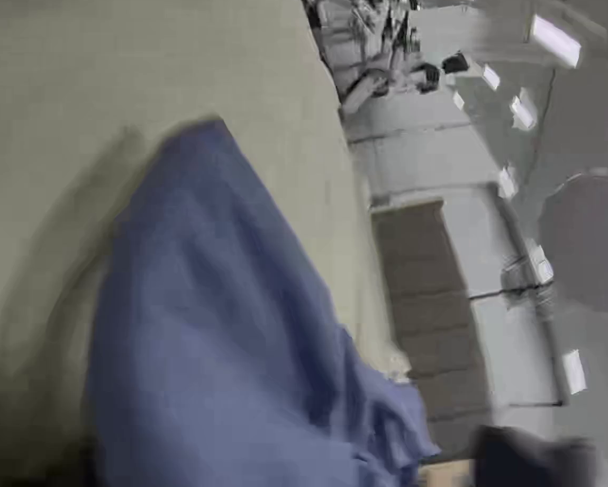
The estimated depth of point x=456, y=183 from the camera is 2.71 m.
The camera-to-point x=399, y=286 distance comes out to 1.16 m.
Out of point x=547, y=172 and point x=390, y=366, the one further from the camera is point x=547, y=172.
